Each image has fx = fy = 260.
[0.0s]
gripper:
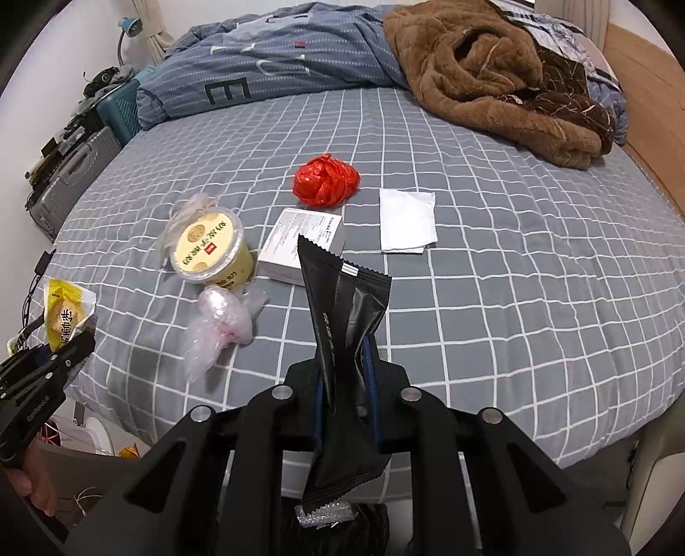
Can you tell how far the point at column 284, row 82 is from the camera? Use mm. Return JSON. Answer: {"value_mm": 611}
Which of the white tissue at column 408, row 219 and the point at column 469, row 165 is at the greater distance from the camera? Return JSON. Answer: {"value": "point at column 469, row 165"}
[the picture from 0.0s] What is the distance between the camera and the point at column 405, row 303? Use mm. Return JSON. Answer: {"value_mm": 257}
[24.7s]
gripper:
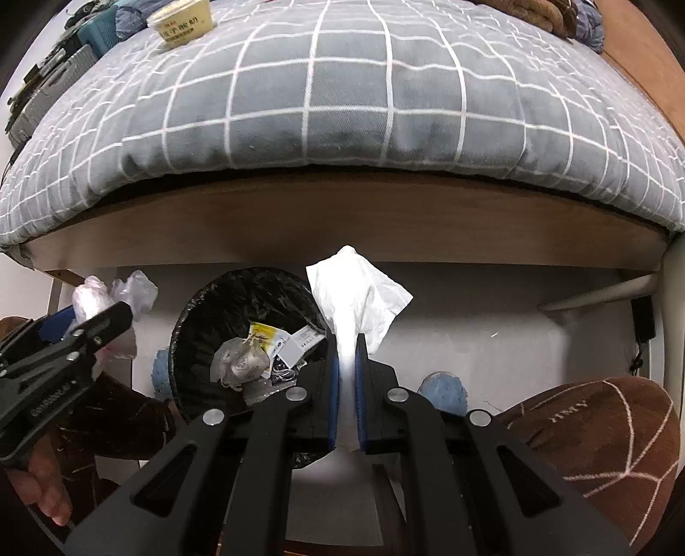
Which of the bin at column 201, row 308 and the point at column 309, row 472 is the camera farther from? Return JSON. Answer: {"value": "point at column 309, row 472"}
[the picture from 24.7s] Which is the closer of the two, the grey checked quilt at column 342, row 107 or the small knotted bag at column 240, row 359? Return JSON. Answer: {"value": "grey checked quilt"}
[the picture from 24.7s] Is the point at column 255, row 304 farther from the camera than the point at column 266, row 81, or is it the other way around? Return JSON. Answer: {"value": "point at column 255, row 304"}
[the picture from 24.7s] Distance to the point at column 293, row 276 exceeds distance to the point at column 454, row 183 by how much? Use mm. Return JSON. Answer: {"value_mm": 151}
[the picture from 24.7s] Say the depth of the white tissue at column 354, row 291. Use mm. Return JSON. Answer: {"value_mm": 136}
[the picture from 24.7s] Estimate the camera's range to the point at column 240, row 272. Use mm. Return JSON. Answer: {"value_mm": 353}
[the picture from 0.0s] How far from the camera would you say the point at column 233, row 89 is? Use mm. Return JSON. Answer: {"value_mm": 612}
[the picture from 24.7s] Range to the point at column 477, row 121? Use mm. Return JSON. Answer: {"value_mm": 131}
